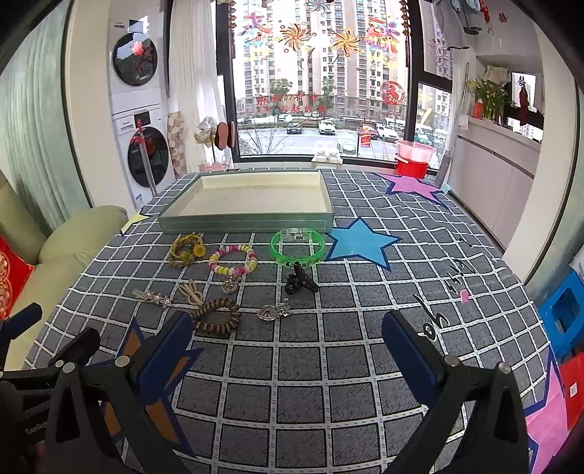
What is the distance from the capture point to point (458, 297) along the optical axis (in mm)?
220

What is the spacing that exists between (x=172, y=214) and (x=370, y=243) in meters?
0.349

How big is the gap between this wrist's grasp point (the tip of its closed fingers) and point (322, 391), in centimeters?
9.0

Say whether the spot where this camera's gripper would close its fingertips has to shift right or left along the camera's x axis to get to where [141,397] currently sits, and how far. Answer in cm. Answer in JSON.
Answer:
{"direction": "left", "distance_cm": 4.9}

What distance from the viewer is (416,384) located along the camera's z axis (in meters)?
0.062

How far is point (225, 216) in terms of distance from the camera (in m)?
0.326

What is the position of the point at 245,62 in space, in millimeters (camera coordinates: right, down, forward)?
(-378, -1766, 1548)

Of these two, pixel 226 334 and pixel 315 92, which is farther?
pixel 315 92

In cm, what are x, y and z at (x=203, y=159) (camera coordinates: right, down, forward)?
(-78.3, -85.1, 190.6)

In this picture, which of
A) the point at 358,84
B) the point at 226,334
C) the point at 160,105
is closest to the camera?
the point at 226,334

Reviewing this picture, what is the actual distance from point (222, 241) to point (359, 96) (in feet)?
6.856

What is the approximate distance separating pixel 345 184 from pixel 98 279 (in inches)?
20.91

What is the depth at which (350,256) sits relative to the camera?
0.294 m

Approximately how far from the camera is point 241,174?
492mm

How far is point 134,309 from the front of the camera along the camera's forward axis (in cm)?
22.3

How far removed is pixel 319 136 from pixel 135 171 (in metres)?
1.662

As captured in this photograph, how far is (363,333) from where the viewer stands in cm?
20.0

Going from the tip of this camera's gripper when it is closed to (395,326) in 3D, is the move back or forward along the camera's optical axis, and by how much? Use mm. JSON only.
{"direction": "back", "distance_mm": 43}

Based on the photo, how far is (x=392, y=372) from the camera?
6.39 inches

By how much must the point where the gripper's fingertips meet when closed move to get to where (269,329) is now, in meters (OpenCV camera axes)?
(-0.017, 0.042, 0.080)

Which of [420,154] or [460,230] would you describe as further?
[420,154]

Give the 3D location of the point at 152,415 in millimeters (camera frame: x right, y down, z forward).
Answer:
(-116, 145, 128)

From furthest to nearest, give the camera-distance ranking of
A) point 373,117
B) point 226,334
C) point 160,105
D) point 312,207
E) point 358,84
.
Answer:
point 373,117 > point 358,84 > point 160,105 > point 312,207 > point 226,334

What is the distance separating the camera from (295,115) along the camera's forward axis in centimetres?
186.8

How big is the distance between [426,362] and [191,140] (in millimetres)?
2215

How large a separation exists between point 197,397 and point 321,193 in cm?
42.0

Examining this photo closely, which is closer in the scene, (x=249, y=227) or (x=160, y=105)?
(x=249, y=227)
